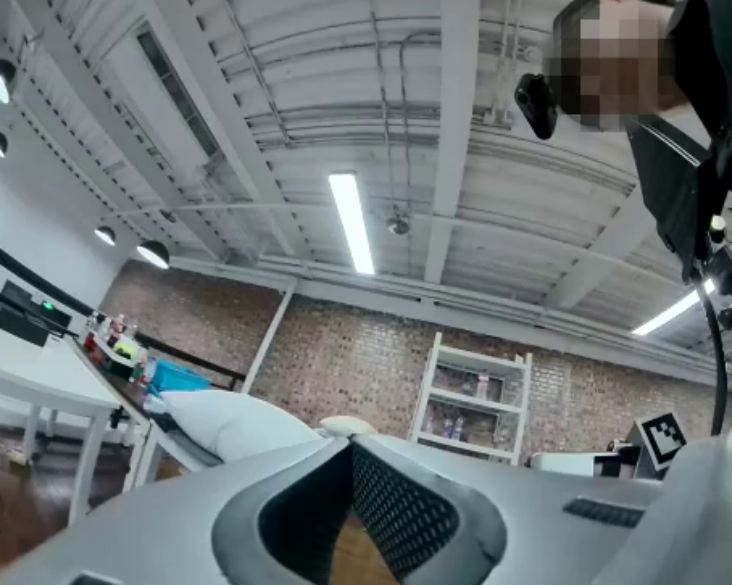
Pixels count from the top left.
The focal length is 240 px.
Q: am i right that the spot at column 495, row 348 is further from camera than the spot at column 481, row 410
A: yes
Q: is the spot at column 244, row 107 further away than 76 cm from cam
A: yes
Q: How much distance separates the camera from the spot at column 429, row 427? Reply in plain English.
A: 225 cm.
Q: Tell me: the spot at column 531, row 224 or the spot at column 139, row 207, which is nearer the camera? Reply in plain English.
A: the spot at column 531, row 224
Q: quick q: the spot at column 371, row 315 under 400 cm from the cam?
A: yes
Q: How far is the spot at column 531, row 224 away from the spot at column 429, row 427? Reply in plain English.
A: Somewhere around 228 cm.
